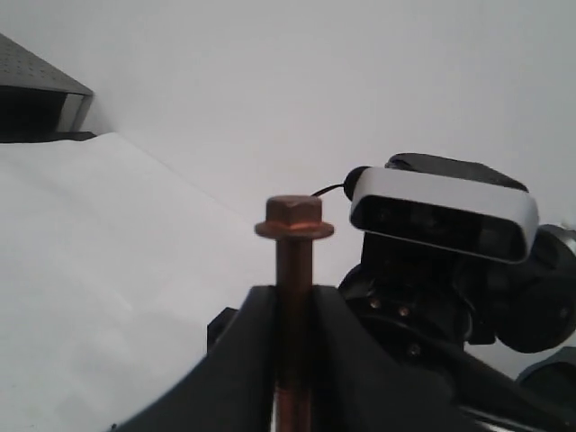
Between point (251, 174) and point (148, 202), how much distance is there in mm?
184

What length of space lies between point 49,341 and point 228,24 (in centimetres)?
54.8

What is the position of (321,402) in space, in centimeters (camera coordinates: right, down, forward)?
(0.7, 4.3, 9.3)

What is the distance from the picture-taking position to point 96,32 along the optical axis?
2.572 feet

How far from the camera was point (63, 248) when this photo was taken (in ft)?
1.48

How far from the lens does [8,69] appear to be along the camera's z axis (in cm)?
67.5

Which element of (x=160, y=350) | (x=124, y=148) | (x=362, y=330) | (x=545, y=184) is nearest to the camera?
(x=362, y=330)

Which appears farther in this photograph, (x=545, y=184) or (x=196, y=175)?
(x=196, y=175)

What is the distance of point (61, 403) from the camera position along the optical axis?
11.89 inches

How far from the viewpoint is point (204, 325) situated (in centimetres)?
45.7

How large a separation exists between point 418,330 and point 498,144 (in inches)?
22.19

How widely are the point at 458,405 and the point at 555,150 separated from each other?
1.946ft

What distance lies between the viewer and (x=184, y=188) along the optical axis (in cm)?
76.3

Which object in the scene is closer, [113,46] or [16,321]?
[16,321]

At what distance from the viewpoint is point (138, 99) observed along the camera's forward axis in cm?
78.9

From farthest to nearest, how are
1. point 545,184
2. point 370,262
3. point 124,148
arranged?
point 124,148 → point 545,184 → point 370,262

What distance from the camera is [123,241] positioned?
520mm

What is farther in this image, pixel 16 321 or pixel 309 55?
pixel 309 55

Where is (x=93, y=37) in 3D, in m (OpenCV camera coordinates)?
(-0.343, -0.280, 0.787)

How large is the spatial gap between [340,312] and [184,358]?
0.34 m

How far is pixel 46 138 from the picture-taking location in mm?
695

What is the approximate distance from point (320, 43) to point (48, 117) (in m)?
0.46

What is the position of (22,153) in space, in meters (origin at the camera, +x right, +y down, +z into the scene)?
(-0.345, -0.056, 0.584)
